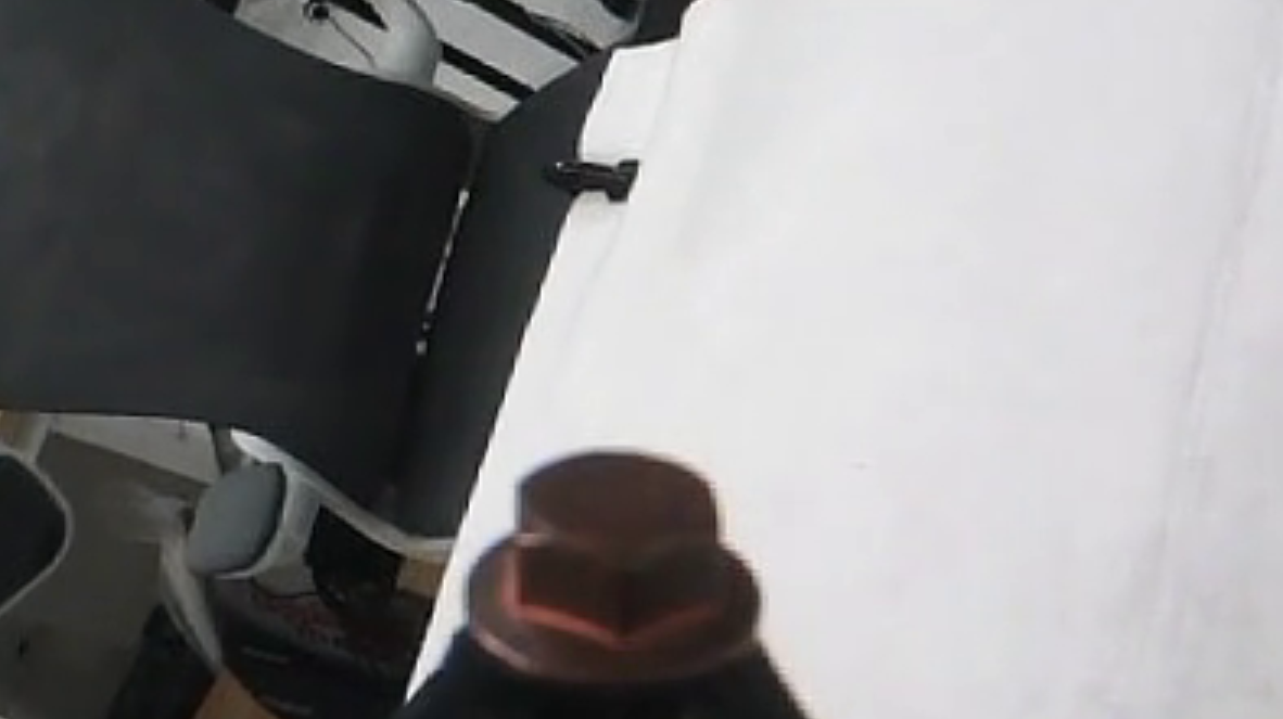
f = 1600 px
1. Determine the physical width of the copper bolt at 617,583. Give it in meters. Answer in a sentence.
The true width of the copper bolt at 617,583 is 0.018m.
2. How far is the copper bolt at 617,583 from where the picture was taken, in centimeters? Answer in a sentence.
The copper bolt at 617,583 is at a depth of 10.1cm.
